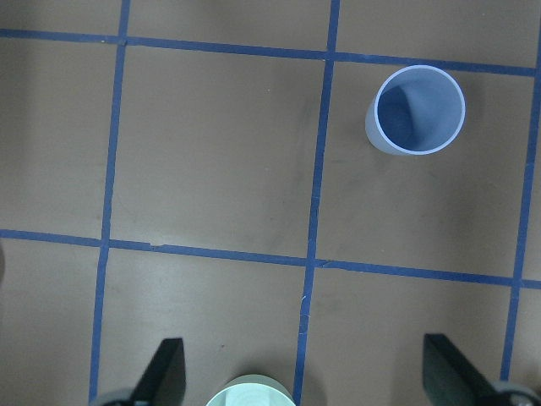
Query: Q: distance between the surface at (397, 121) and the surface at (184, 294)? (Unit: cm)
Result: Roughly 31.9 cm.
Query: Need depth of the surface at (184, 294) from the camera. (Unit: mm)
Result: Depth: 463 mm.
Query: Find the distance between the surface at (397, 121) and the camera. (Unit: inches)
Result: Close to 17.5 in.
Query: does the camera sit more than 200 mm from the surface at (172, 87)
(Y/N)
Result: Y
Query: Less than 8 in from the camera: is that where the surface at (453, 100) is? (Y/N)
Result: N
